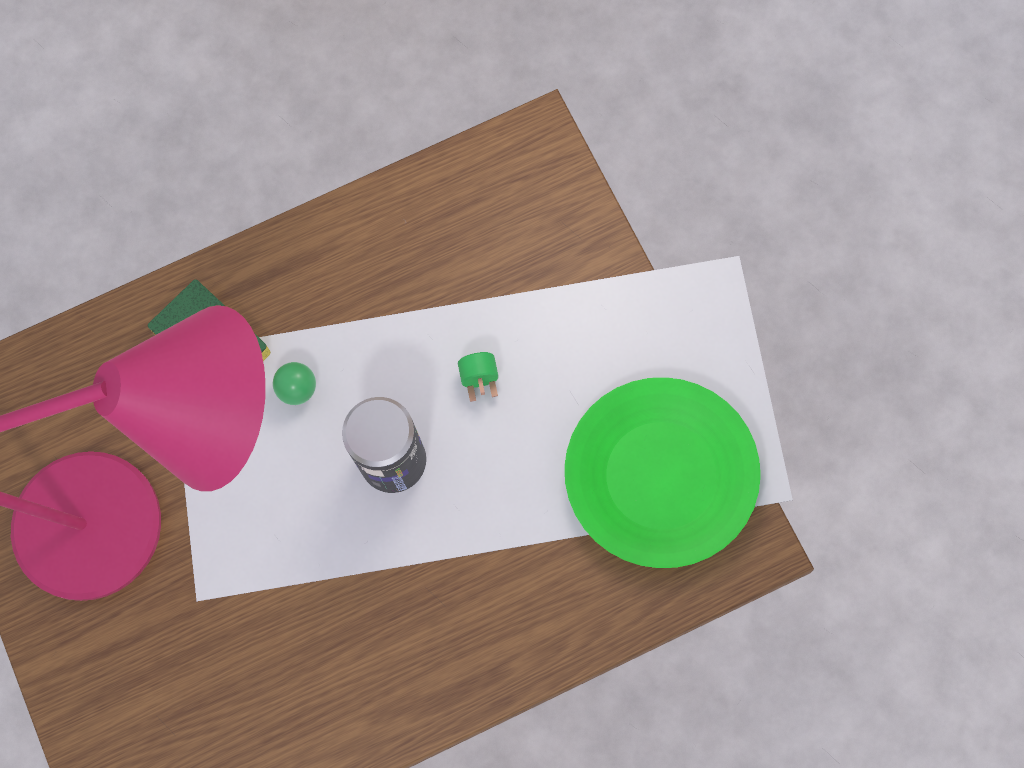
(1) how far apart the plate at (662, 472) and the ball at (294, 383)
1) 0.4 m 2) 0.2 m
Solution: 1) 0.4 m
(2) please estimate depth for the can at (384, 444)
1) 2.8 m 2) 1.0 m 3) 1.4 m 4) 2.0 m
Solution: 3) 1.4 m
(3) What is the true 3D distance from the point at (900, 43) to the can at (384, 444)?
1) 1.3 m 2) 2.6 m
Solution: 1) 1.3 m
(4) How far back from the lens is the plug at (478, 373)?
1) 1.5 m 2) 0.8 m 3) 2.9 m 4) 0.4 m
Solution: 1) 1.5 m
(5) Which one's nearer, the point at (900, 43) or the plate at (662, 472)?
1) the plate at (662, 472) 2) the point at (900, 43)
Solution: 1) the plate at (662, 472)
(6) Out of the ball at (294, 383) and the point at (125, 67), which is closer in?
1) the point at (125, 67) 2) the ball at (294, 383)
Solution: 2) the ball at (294, 383)
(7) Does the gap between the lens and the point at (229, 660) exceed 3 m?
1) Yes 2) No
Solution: 2) No
